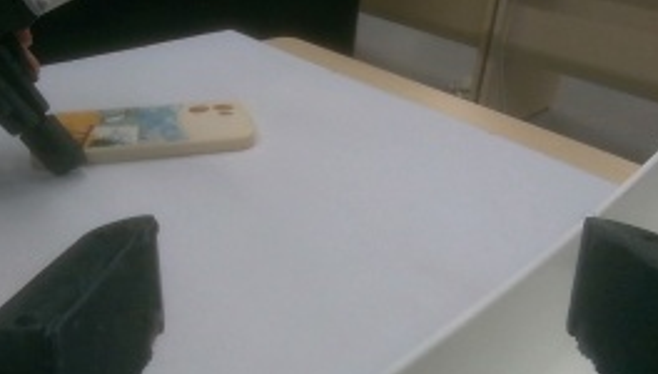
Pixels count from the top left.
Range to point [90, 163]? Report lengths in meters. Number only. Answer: 0.401
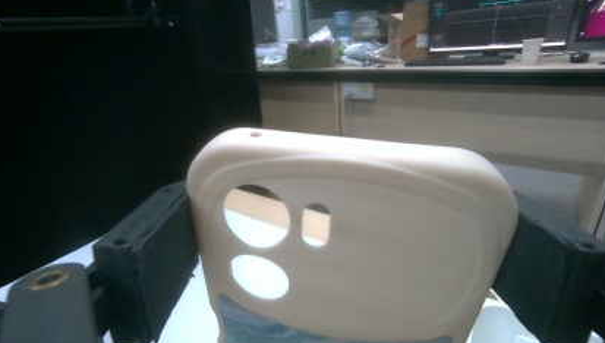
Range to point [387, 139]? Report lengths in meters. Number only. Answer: 1.721
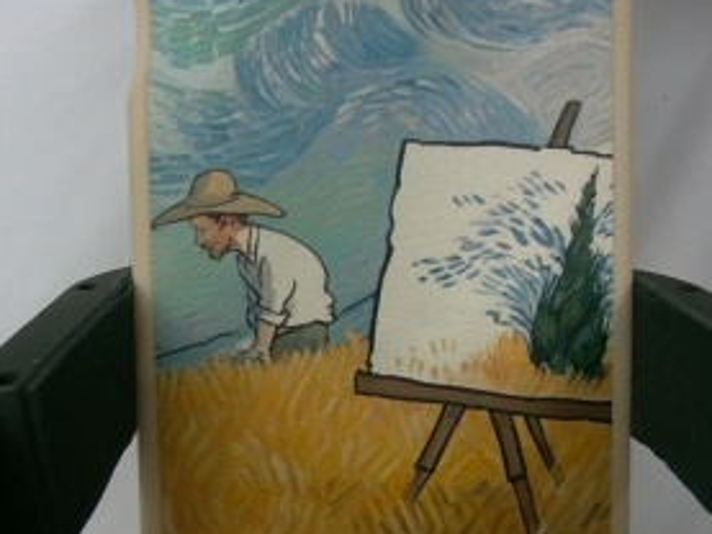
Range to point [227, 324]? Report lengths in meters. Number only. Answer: 0.078
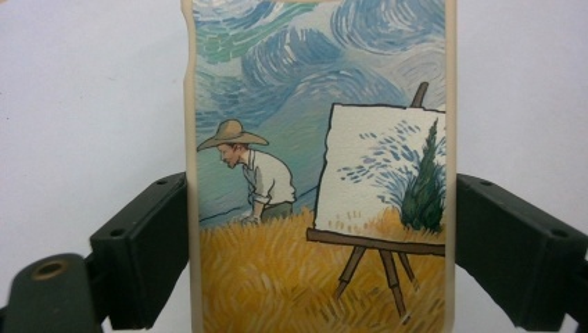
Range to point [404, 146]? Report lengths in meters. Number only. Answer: 0.078
